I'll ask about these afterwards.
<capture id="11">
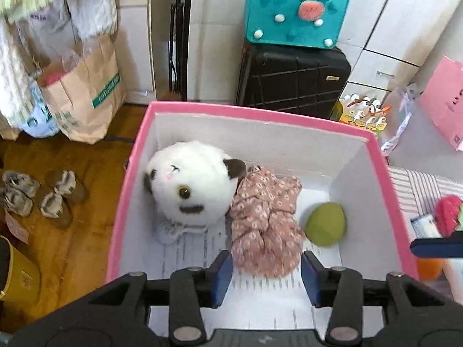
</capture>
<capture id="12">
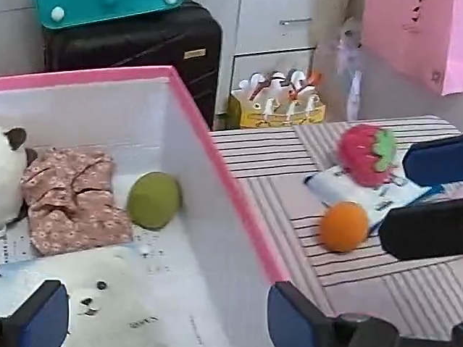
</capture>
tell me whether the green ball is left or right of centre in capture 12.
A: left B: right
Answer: A: left
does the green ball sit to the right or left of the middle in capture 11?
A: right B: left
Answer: A: right
